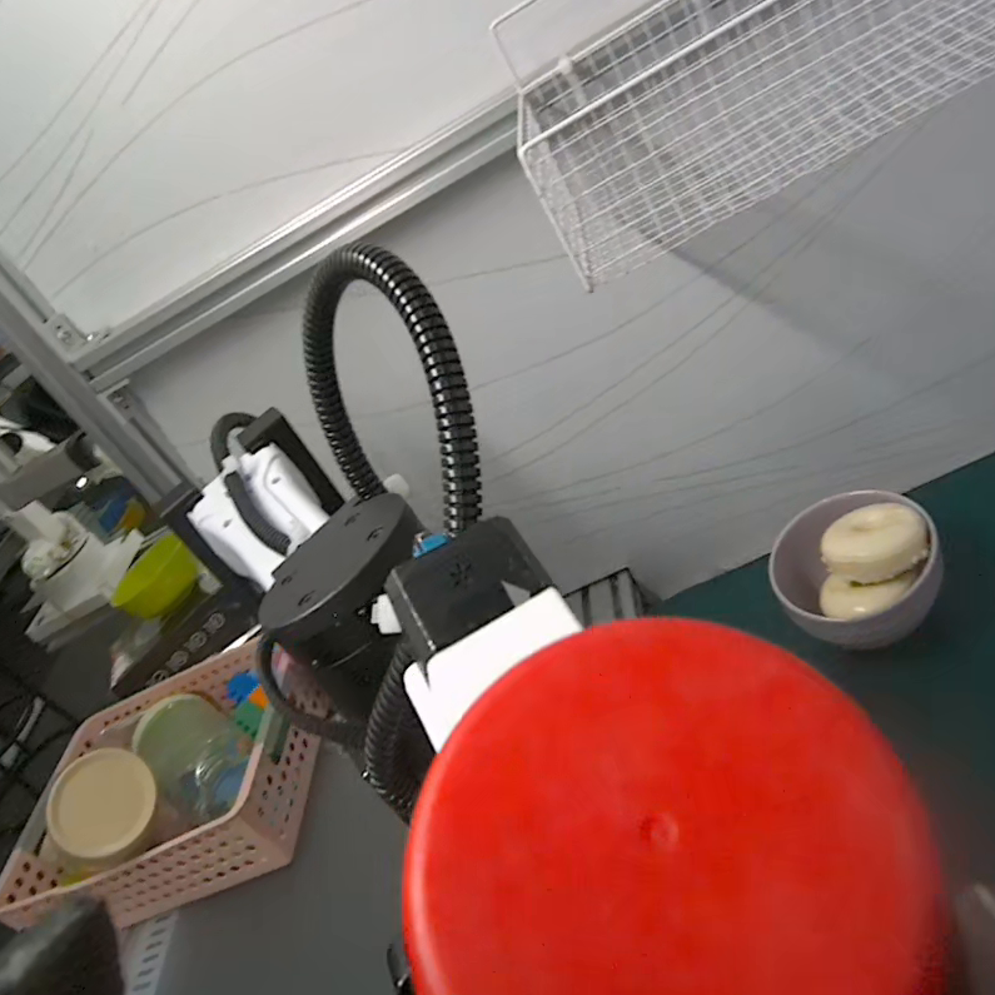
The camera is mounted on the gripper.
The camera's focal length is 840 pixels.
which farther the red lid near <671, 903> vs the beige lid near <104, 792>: beige lid
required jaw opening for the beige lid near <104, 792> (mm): 90
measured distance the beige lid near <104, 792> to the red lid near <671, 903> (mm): 733
